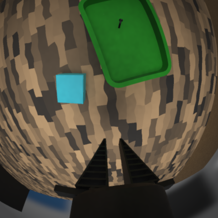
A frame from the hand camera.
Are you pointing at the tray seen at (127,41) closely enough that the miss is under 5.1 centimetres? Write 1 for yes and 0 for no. 0
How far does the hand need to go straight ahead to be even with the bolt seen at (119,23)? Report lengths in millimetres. Looks like 60 millimetres.
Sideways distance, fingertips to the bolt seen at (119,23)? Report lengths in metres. Close to 0.014 metres to the right.
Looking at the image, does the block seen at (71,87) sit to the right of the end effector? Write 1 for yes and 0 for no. 0
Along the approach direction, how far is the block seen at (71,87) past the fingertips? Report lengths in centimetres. About 4.9 centimetres along the axis.
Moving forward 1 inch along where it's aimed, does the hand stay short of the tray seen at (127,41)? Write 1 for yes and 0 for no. 1
